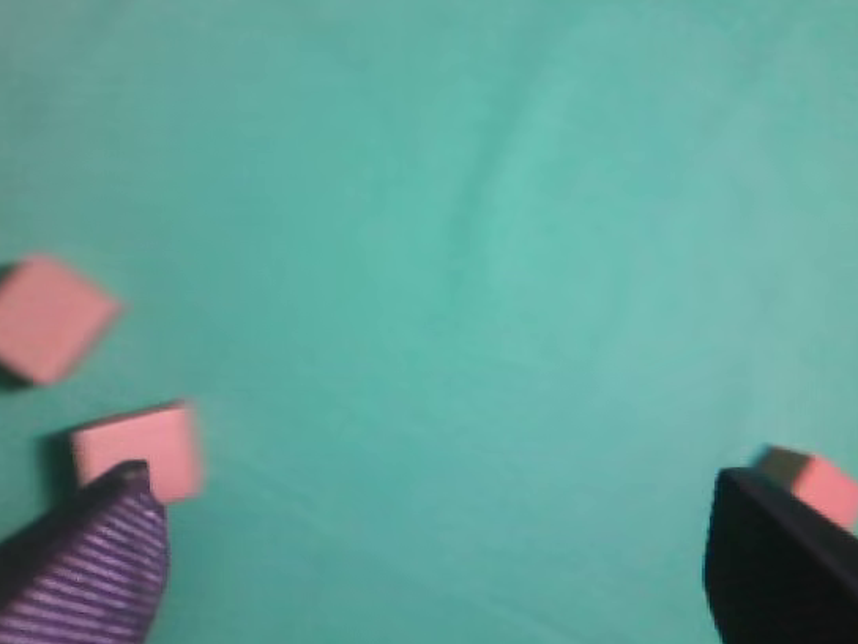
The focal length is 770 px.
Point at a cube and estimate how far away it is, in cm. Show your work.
Position in the image: (43, 319)
Edge pixels: (3, 365), (78, 273)
Apparent size = sqrt((78 - 3)^2 + (365 - 273)^2) = 119 px
Physical size: about 3.5 cm
Depth = focal length * physical size / apparent size = 770 * 3.5 / 119 = 22.6 cm
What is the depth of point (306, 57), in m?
0.299
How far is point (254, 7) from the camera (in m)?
0.297
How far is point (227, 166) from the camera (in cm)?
28.2
